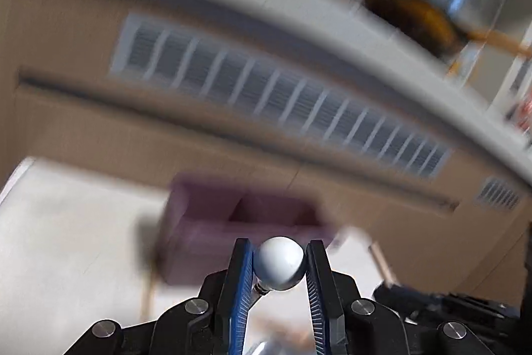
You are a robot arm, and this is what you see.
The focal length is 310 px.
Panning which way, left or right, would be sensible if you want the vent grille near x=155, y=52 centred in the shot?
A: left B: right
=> A
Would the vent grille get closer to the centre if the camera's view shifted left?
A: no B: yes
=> B
